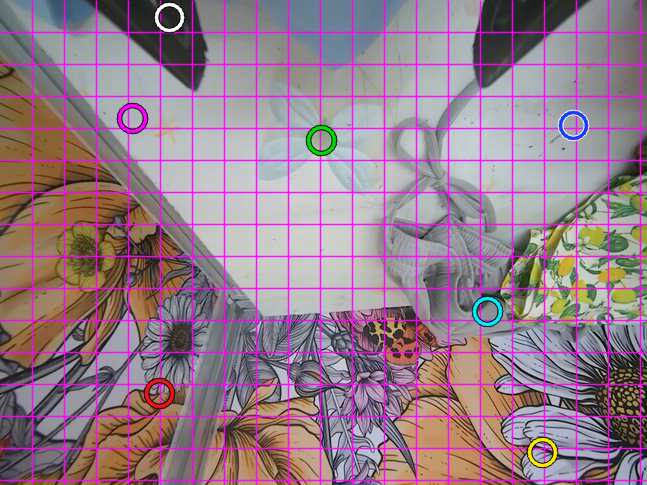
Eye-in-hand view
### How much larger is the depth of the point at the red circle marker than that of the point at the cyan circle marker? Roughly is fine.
8 centimetres

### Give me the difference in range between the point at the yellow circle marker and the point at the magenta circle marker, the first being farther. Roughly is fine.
10 centimetres

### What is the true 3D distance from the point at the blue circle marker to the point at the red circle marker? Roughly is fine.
51 centimetres

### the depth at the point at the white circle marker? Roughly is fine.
7 centimetres

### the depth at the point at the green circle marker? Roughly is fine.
22 centimetres

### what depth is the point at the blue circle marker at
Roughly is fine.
19 centimetres

